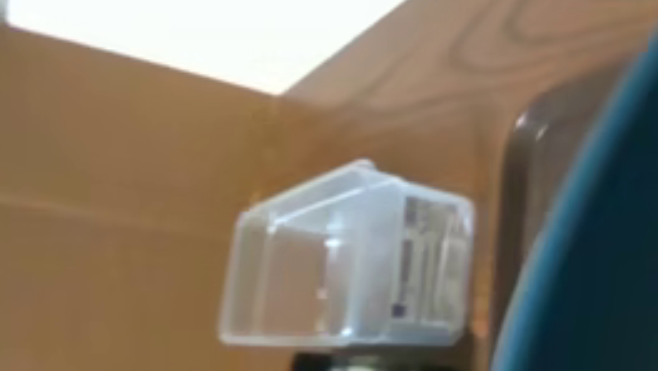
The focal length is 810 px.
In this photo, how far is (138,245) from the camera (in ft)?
3.647

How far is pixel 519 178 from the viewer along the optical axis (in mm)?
558

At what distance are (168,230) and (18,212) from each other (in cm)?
17.6

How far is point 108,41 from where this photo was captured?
3.639 feet

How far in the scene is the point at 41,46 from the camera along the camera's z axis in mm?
1100

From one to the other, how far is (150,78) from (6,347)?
1.241ft

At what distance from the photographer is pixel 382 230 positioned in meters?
0.570

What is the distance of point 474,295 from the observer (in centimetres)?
59.0

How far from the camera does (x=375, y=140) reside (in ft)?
2.705

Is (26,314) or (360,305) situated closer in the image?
(360,305)

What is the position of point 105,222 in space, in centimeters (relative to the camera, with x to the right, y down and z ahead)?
(-27.5, 4.7, 109.9)

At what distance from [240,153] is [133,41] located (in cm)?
20.5

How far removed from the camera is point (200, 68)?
3.749 ft

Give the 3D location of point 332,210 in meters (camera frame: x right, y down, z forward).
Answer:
(0.007, 0.023, 0.747)

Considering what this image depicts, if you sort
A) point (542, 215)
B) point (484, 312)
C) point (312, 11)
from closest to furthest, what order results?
point (542, 215), point (484, 312), point (312, 11)

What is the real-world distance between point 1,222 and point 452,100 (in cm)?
62.4

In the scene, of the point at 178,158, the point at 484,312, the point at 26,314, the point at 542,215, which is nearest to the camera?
the point at 542,215

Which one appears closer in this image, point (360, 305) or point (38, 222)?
point (360, 305)

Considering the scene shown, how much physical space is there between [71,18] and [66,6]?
0.135 ft

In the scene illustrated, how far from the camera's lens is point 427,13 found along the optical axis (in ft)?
2.522

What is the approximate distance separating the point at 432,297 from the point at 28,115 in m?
0.687

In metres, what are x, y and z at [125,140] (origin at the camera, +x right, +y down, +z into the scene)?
(-0.257, -0.059, 1.122)
